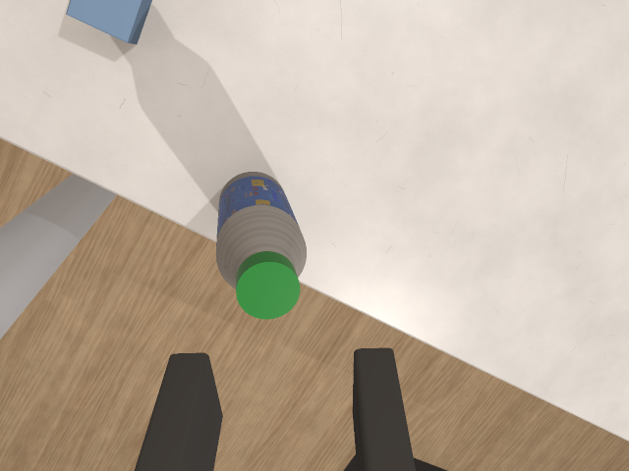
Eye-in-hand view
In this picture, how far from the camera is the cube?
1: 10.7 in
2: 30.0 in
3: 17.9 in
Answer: 1
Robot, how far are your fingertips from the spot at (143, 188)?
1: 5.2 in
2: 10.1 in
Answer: 2
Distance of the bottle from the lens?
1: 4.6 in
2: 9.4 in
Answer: 2
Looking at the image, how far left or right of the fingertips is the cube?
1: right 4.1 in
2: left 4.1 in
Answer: 2
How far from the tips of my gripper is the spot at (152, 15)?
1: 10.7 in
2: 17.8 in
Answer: 1
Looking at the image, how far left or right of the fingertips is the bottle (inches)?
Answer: left 0.7 in
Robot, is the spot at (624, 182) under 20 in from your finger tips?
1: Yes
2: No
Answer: 1
